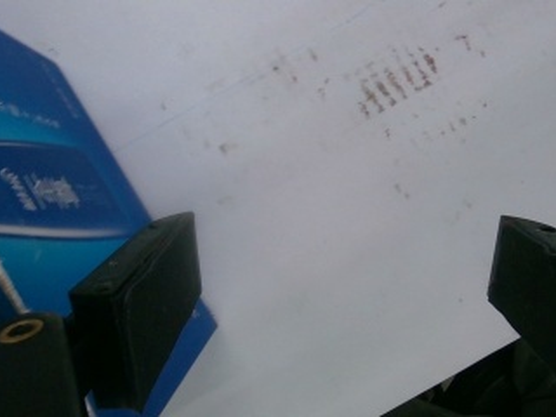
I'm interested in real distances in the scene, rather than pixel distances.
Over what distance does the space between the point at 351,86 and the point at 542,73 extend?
0.159 m

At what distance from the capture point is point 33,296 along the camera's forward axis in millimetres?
154

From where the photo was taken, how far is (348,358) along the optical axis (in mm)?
312

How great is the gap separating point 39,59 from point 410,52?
282 millimetres

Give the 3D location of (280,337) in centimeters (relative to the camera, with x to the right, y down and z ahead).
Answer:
(0.3, 10.8, 31.4)

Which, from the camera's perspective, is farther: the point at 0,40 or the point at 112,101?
the point at 112,101

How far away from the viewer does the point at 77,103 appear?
0.304m

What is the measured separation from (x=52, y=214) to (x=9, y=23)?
0.711ft

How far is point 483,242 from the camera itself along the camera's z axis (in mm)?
301

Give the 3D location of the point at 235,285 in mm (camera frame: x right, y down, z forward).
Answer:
(-34, 64, 313)

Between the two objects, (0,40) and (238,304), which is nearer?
(0,40)

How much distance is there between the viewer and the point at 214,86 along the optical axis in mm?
307

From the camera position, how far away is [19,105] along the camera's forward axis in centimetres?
22.3

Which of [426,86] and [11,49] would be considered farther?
[426,86]

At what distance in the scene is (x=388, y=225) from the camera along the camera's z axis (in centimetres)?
30.5

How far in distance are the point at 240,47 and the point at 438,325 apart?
0.281m

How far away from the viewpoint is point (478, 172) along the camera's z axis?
0.299 metres
